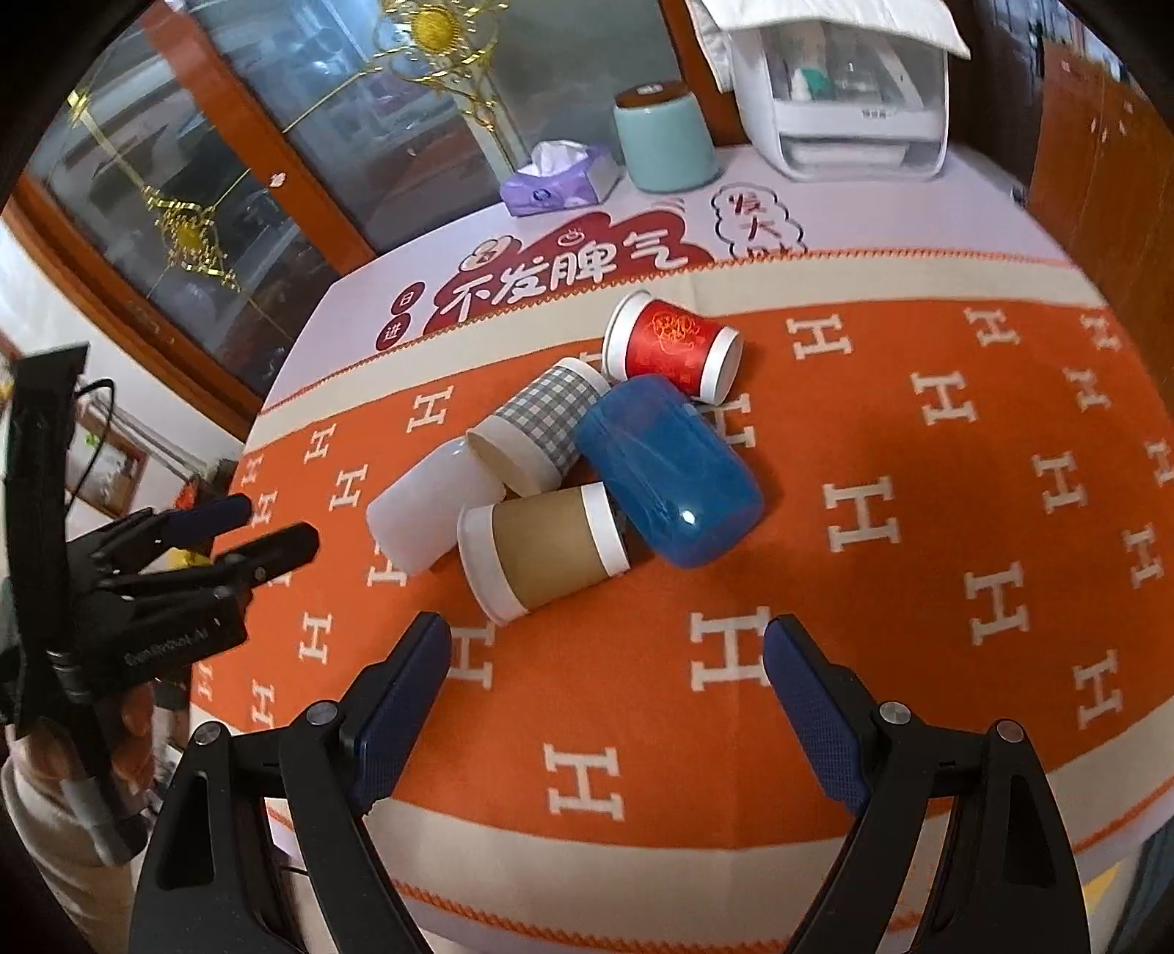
**Question:** For the blue plastic cup near [674, 478] and the red cup near [654, 336], which is farther from the camera?
**Answer:** the red cup

**Question:** What's the biggest dimension of the blue plastic cup near [674, 478], in mm? A rough figure will do. Don't use digits.
**Answer:** one hundred fourteen millimetres

**Question:** From where this photo was taken, how far away is the white cup near [413, 518], in mm? A rough figure will do. Don't use digits.
**Answer:** two hundred eighty-seven millimetres

**Question:** width of the blue plastic cup near [674, 478], in mm? A rough figure will do. Don't use digits.
**Answer:** sixty-eight millimetres

